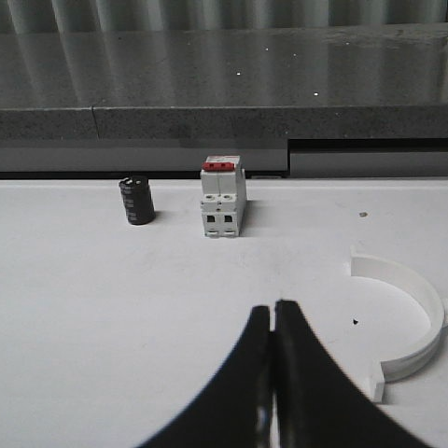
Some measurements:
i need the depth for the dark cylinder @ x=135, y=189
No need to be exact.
48cm
